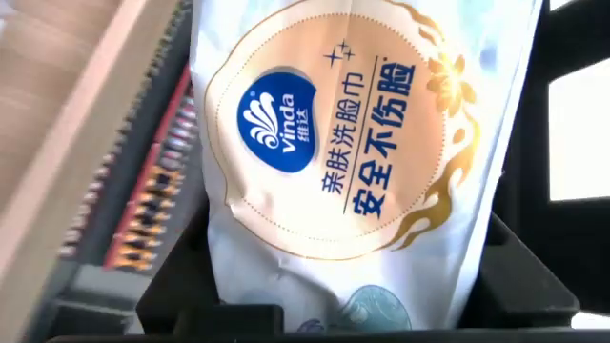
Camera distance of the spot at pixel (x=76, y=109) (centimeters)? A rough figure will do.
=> 38 cm
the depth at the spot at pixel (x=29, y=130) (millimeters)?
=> 470 mm
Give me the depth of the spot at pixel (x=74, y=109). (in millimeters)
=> 376 mm
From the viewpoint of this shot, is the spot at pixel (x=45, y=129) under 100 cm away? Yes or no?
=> yes
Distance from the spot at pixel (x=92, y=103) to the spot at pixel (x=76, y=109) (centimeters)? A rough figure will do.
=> 2 cm
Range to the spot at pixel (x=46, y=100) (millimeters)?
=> 492 mm
